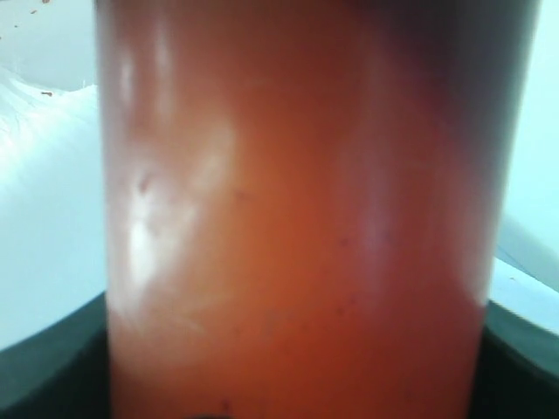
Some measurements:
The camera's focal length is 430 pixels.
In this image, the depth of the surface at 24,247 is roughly 41.4 cm.
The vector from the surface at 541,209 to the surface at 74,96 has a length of 47.2 cm.
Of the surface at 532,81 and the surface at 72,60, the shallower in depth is the surface at 532,81.
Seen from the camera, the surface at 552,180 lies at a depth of 38.1 cm.
